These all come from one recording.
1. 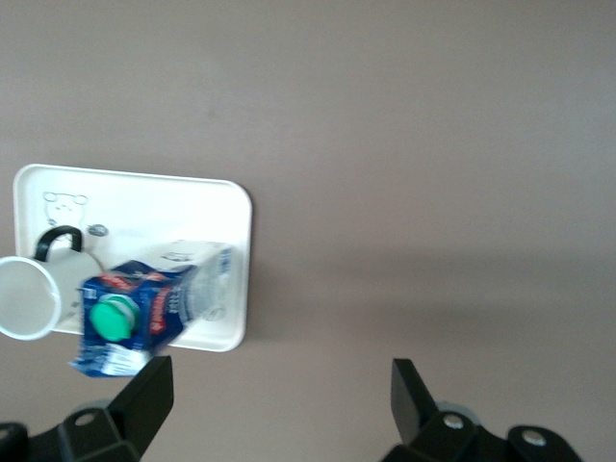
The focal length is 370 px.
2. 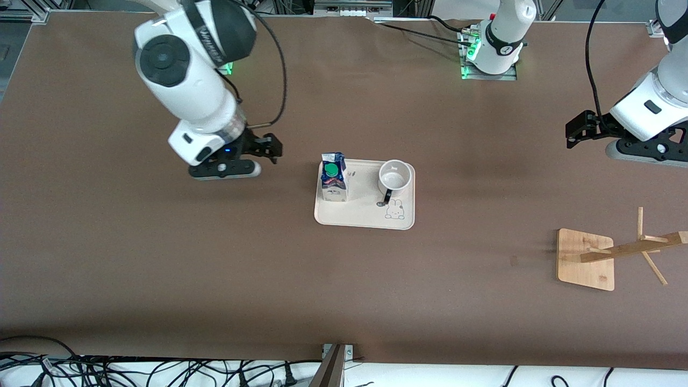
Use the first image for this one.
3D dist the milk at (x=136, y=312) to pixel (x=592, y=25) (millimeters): 531
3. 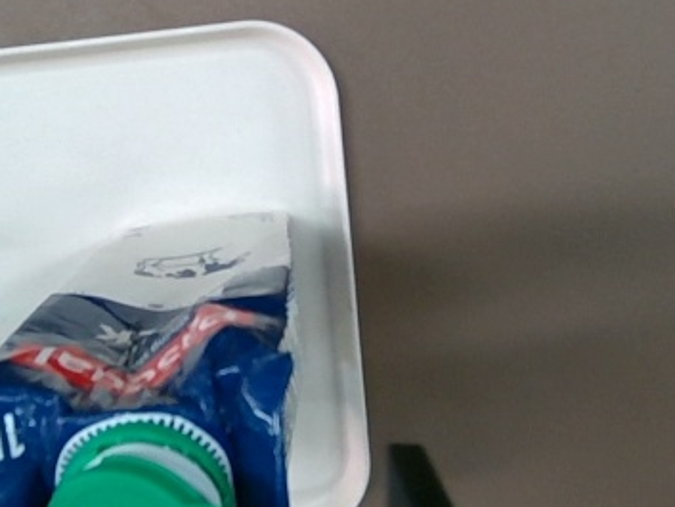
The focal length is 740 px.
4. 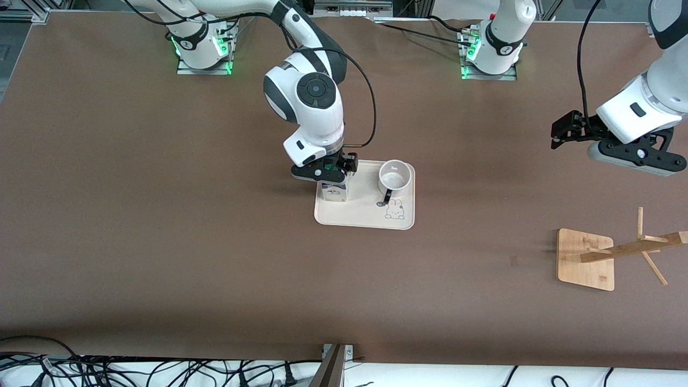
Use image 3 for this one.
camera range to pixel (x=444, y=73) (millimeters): 307
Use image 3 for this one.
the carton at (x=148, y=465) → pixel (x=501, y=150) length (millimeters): 234
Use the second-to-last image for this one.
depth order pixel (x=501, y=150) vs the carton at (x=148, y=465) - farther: pixel (x=501, y=150)
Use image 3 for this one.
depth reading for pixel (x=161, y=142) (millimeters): 298
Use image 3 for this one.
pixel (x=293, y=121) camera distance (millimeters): 297
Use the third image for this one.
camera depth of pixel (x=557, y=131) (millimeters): 315
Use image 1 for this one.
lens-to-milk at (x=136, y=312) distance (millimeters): 283
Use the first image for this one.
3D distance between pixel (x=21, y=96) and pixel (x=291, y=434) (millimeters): 554
